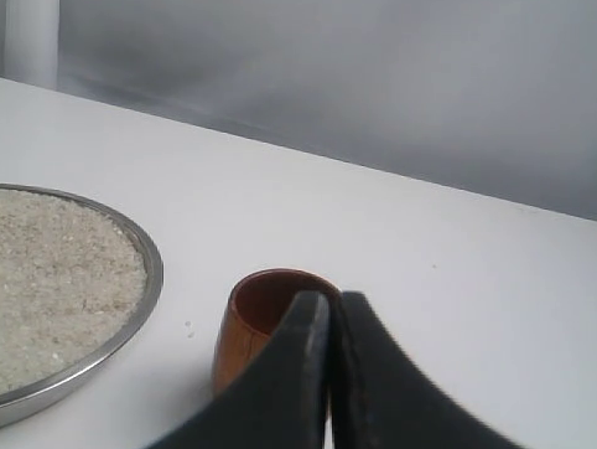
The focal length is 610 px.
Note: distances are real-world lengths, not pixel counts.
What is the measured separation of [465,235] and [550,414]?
233 millimetres

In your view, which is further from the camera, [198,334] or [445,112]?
[445,112]

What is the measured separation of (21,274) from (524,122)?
608 millimetres

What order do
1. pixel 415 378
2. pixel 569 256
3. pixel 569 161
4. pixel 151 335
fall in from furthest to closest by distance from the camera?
pixel 569 161
pixel 569 256
pixel 151 335
pixel 415 378

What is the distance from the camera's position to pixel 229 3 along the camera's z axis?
786 mm

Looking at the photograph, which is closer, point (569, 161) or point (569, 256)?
point (569, 256)

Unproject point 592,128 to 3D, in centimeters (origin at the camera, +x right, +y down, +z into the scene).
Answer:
(36.6, -11.9, 74.7)

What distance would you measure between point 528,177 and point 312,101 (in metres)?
0.303

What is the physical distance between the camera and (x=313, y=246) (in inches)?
21.47

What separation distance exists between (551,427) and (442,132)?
0.468 metres

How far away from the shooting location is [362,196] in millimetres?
649

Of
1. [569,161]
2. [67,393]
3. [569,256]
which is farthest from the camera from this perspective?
[569,161]

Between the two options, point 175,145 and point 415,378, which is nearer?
point 415,378

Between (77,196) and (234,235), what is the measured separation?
0.434 feet

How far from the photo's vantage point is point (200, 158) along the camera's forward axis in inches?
26.20

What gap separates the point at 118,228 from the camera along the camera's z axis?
460mm

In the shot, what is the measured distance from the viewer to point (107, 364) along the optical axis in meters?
0.384

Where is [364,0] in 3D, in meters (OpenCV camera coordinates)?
(0.081, -0.275, 0.739)

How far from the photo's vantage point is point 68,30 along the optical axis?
86.6 cm

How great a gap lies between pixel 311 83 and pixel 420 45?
15.2 cm

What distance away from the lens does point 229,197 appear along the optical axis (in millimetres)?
599

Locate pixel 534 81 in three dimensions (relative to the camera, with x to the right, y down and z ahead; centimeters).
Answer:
(28.9, -17.6, 73.6)

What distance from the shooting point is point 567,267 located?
59.1 cm
